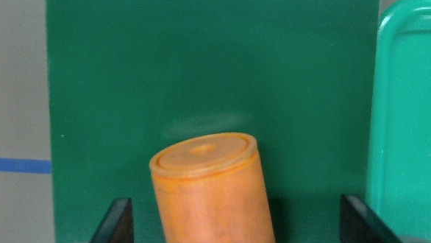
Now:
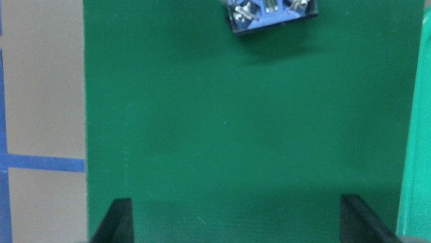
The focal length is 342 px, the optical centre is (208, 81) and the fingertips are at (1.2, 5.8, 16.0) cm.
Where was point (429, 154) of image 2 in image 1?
[401, 148]
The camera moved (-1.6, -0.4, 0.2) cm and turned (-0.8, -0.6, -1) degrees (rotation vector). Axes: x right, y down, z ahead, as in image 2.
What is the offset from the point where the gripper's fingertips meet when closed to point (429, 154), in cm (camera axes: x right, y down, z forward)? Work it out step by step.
Match in image 1: (401, 148)
Lens distortion: small
Corrected for the turn = (401, 148) rotated by (0.8, 0.6, 1) degrees = (404, 147)
Disparity in x = 404 − 429 = -25 px
Pixels from centre = 404 − 208 = 196 px
Depth = (focal length × move right − pixels from centre × move ahead) ÷ disparity = (342 × (-1.6) − 196 × 0.2) ÷ (-25) = (-547.2 − 39.2) ÷ (-25) = -586.4 ÷ (-25) = 23.5 cm
Right of the camera = (x − centre x) × depth ÷ focal length = (429 − 208) × 23.5 ÷ 342 = 15.2 cm
Down from the camera = (y − centre y) × depth ÷ focal length = (154 − 81) × 23.5 ÷ 342 = 5.0 cm
Offset = (right, down, depth) − fingertips = (15.2, 5.0, 23.5) − (1.2, 5.8, 16.0) = (14.0, -0.8, 7.5) cm
Between the fingers? no
